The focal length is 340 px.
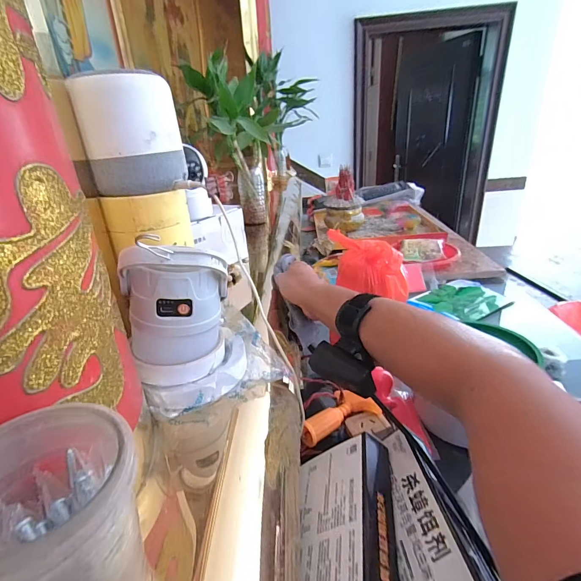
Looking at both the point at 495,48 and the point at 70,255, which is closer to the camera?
the point at 70,255

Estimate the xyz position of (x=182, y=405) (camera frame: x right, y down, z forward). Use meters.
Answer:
(-0.090, 0.095, 0.282)

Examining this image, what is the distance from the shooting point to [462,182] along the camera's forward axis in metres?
2.433

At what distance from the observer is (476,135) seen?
2.265 m

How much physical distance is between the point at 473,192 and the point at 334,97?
113.9 centimetres

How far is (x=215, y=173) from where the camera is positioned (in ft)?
5.488

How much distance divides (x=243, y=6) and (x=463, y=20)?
1.737 metres

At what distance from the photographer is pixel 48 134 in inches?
6.95

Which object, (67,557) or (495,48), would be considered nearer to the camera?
(67,557)

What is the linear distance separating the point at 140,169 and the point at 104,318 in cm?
15.9

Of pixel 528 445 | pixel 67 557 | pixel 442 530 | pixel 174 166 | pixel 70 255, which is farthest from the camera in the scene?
pixel 174 166

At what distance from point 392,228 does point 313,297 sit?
2.548 feet

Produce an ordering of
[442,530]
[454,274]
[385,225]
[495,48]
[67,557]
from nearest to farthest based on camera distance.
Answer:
[67,557] → [442,530] → [454,274] → [385,225] → [495,48]

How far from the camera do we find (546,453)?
18.1cm

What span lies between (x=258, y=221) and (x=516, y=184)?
223.9cm

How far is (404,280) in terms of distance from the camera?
0.535 metres

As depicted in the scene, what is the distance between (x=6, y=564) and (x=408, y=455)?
280 millimetres

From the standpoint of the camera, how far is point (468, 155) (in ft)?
7.716

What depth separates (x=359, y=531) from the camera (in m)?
0.242

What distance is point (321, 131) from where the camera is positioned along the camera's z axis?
221.9 centimetres

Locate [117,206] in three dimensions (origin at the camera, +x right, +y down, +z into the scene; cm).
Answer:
(-15.7, -7.6, 30.8)

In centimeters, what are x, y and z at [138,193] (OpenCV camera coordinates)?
(-13.6, -8.7, 30.4)
